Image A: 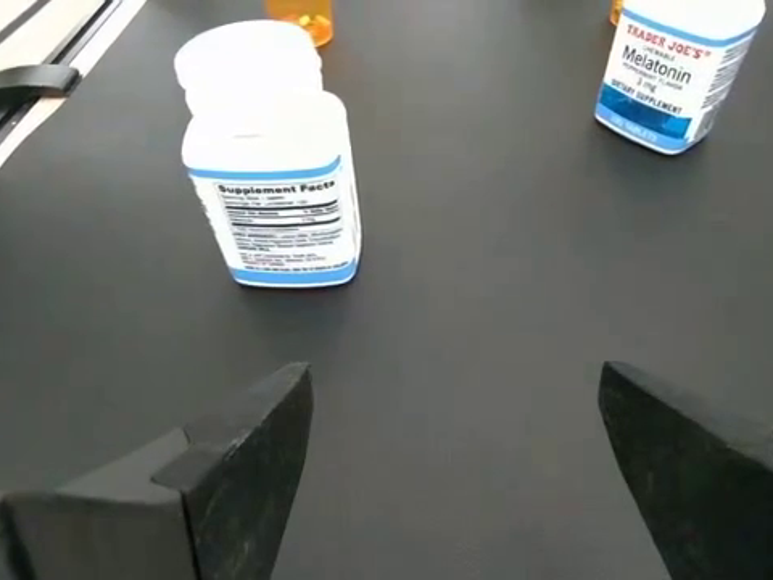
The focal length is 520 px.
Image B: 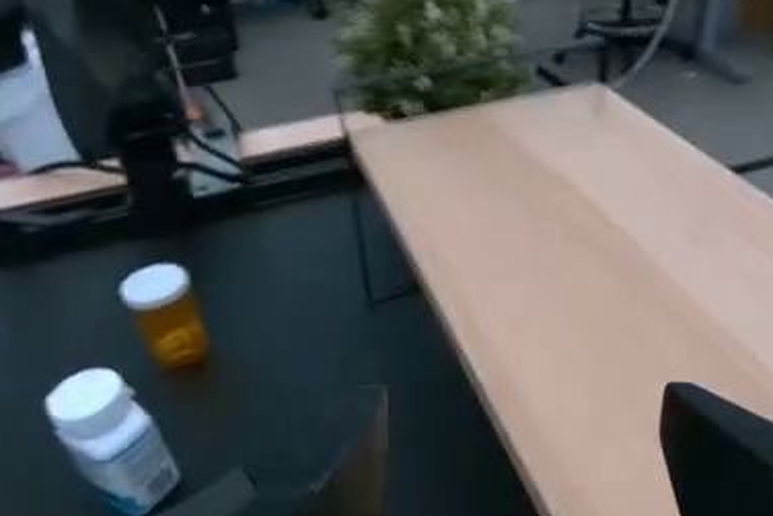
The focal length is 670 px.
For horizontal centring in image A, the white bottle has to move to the left.
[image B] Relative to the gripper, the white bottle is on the left.
